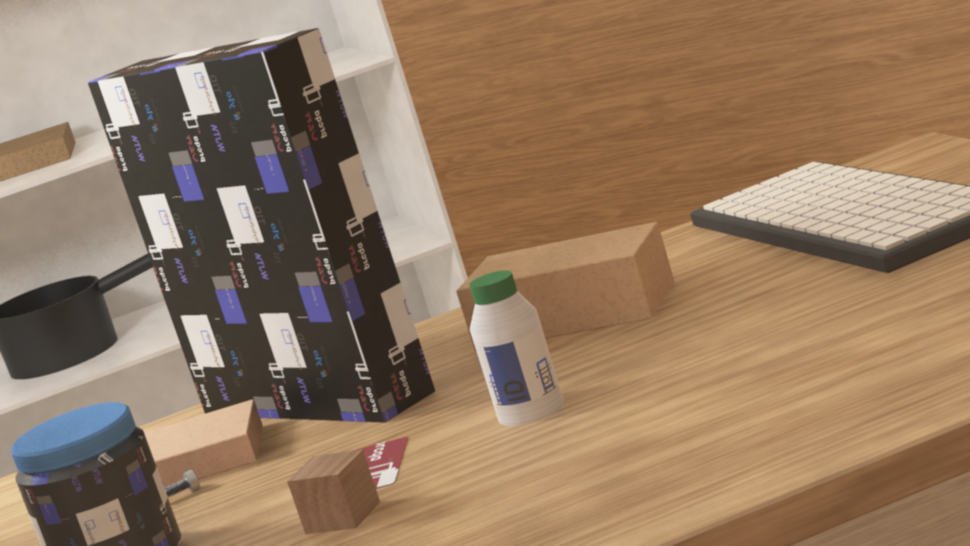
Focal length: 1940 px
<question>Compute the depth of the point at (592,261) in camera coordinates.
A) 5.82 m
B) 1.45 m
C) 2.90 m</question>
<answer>B</answer>
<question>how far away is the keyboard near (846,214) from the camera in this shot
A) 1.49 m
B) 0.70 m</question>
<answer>A</answer>
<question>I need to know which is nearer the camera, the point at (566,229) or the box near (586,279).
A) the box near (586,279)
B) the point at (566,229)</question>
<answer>A</answer>
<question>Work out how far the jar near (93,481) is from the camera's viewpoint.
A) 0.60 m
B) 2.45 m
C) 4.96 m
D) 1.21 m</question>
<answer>D</answer>
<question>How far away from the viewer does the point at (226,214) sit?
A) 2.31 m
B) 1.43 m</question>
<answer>B</answer>
